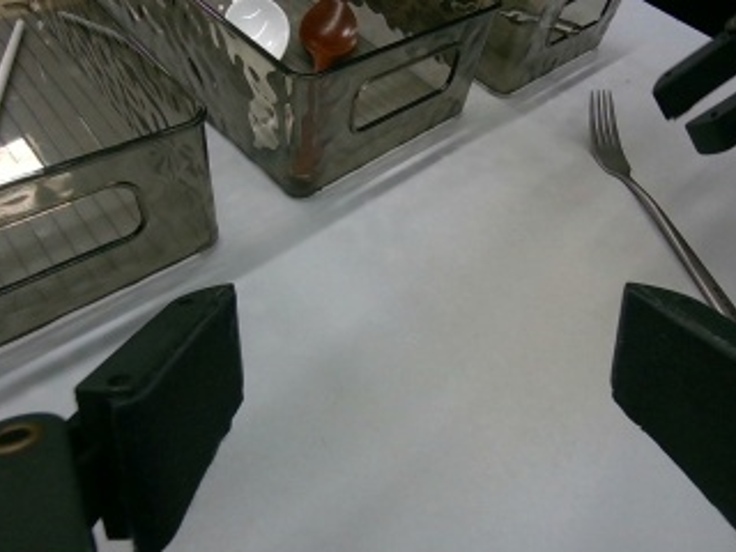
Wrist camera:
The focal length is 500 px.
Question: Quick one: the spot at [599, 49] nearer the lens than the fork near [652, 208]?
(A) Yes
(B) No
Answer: (B)

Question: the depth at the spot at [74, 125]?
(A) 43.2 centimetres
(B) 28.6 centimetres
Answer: (B)

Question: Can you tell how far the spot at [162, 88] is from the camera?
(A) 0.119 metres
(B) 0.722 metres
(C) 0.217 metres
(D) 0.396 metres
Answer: (C)

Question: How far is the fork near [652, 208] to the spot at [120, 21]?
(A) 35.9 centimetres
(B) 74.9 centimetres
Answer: (A)

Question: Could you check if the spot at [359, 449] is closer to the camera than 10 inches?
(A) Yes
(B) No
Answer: (A)

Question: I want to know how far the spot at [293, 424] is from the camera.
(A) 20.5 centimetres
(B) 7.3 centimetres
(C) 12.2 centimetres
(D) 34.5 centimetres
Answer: (A)

